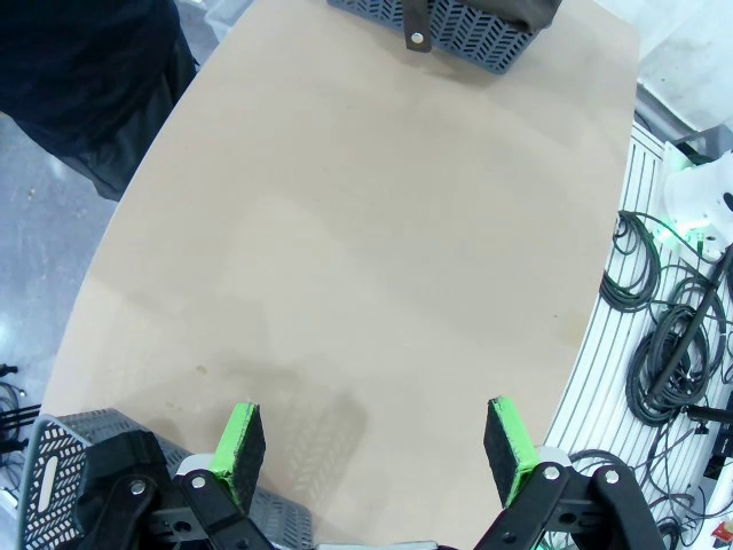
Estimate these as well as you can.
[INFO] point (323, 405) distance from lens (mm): 440
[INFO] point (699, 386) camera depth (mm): 605
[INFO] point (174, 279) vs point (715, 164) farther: point (715, 164)
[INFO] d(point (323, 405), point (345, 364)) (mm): 51
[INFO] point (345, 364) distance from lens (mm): 447
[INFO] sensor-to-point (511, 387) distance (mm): 461
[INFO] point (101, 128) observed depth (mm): 504
